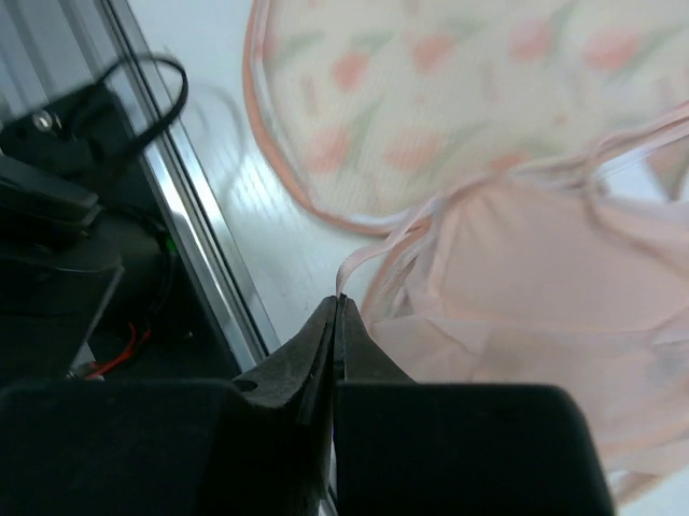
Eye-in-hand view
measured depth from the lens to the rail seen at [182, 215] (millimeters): 230
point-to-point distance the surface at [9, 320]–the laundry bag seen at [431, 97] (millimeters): 201
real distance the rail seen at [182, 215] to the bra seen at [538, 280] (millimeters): 184
